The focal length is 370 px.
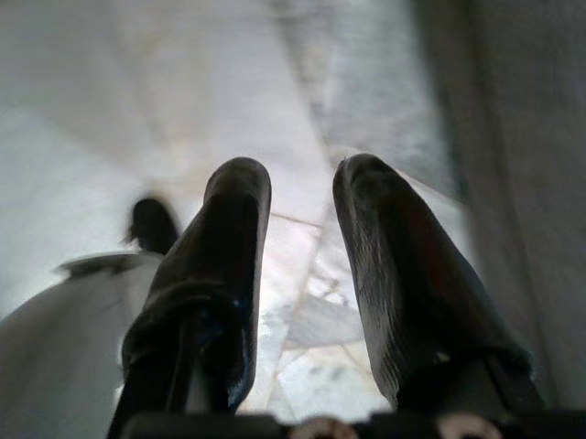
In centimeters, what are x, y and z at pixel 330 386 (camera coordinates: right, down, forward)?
(7.5, 34.8, 76.6)

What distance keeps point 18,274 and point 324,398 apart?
1.998ft

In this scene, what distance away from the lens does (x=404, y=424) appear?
55 mm

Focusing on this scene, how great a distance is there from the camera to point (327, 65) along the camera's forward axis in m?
0.640

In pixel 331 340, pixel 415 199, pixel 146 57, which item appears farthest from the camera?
pixel 331 340

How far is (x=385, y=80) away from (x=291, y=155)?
20.7 cm

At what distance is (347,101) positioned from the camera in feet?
2.141

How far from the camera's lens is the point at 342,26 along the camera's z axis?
2.032 feet

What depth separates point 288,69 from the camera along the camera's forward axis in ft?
2.137

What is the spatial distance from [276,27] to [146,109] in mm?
267

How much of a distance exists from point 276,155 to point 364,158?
58.2 cm

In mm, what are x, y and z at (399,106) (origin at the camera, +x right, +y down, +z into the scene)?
(182, -196, 639)

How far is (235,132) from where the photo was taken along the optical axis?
643mm

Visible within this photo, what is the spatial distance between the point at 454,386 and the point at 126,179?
2.023 feet

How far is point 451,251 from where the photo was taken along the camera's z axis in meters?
0.076

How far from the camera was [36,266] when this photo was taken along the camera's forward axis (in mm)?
595

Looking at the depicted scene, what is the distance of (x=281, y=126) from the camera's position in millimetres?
660

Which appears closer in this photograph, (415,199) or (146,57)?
(415,199)

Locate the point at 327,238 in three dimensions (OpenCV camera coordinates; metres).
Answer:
(0.061, 0.037, 0.699)

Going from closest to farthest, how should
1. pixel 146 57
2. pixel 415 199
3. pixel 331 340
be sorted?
pixel 415 199 < pixel 146 57 < pixel 331 340

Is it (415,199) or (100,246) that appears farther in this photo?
(100,246)

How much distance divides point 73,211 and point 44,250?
79 mm

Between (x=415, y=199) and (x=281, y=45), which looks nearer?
(x=415, y=199)
